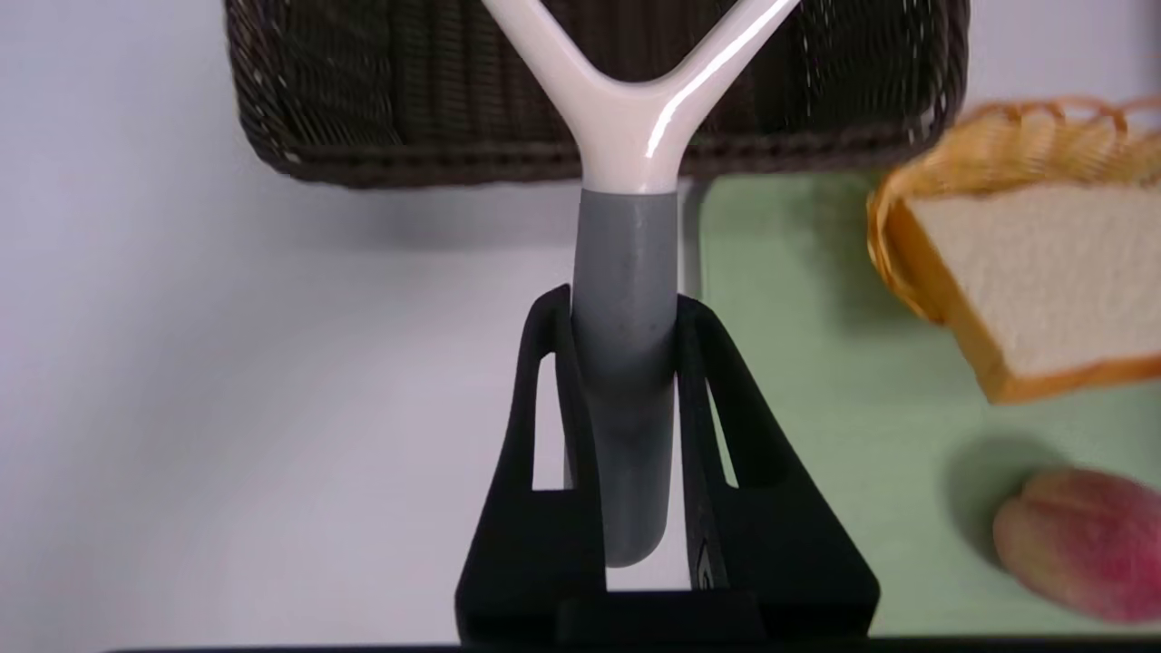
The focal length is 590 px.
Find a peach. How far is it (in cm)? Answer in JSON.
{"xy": [1078, 527], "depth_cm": 26.2}
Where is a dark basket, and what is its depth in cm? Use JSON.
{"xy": [393, 98], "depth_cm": 32.8}
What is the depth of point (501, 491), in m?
0.08
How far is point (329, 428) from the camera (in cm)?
33.5
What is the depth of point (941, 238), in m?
0.28
